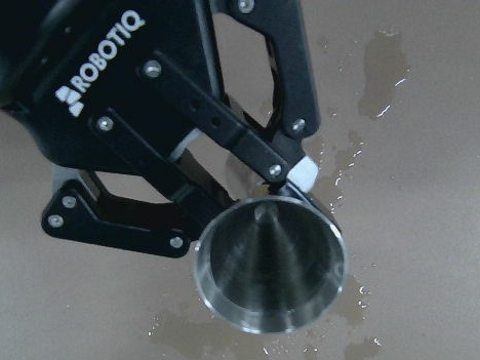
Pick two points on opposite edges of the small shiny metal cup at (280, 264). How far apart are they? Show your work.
Physical size ≈ 4.7 cm
Opposite edges: (195, 264), (347, 264)
Apparent size = 347 - 195 = 152 px
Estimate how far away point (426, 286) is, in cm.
37.9
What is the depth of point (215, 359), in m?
0.39
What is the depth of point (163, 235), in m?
0.19
